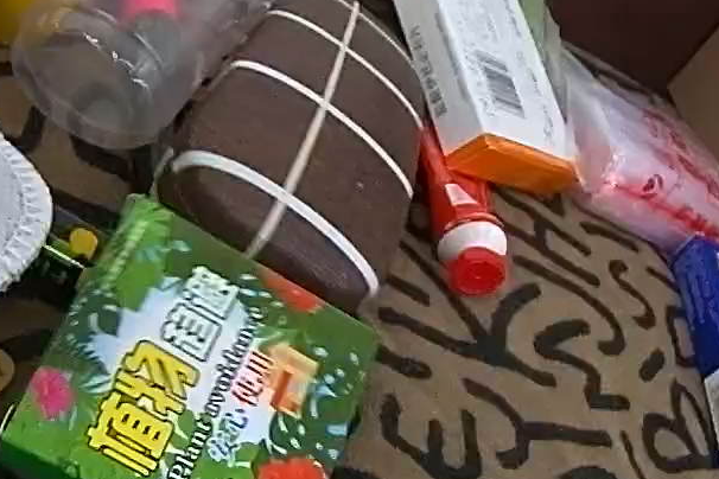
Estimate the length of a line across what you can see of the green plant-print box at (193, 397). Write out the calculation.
Actual span ≈ 5.8 cm
Edge pixels: (62, 326), (330, 473)
Apparent span = √((330 − 62)² + (473 − 326)²) = 306 px
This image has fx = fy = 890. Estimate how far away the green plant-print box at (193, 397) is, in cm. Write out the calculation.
Distance = focal length × actual span ÷ apparent span = 890 × 5.8 ÷ 306 = 16.9 cm
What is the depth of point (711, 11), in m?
0.491
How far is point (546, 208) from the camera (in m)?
0.341
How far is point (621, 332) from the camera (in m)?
0.318
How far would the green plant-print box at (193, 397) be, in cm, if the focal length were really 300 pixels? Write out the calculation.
Distance = focal length × actual span ÷ apparent span = 300 × 5.8 ÷ 306 = 5.7 cm
